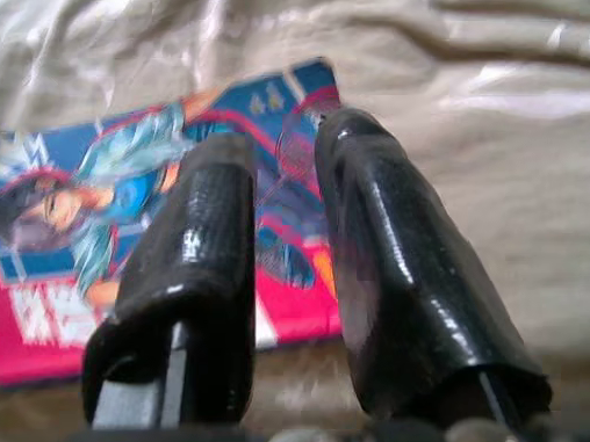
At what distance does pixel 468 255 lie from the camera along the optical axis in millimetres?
71

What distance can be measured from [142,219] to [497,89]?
0.198m

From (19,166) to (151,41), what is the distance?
0.114 m

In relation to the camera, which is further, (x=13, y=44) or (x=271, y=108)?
(x=13, y=44)

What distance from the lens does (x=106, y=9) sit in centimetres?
31.1

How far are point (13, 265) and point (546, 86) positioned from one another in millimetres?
290

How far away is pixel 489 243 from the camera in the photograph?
0.678ft

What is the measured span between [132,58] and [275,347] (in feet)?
0.679

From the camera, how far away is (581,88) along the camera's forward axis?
0.237 meters

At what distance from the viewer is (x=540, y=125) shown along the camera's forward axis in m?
0.230

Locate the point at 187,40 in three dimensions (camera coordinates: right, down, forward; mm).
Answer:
(-70, -116, 292)

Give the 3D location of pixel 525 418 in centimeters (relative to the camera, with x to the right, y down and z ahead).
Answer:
(3.5, 3.0, 7.2)

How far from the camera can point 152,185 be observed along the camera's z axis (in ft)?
0.784

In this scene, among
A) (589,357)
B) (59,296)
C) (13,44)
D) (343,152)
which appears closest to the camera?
(343,152)

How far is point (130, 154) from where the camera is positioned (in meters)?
0.250

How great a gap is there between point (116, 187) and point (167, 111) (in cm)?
5.2

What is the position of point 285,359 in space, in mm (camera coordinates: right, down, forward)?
(-5, 61, 201)

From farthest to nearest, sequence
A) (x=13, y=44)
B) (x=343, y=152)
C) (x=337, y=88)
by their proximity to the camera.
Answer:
(x=13, y=44) → (x=337, y=88) → (x=343, y=152)

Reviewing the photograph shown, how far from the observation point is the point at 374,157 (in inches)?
2.94

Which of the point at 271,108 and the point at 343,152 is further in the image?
the point at 271,108

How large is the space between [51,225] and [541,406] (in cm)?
23.7

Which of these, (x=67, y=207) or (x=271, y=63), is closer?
(x=67, y=207)

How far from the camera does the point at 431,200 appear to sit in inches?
2.81
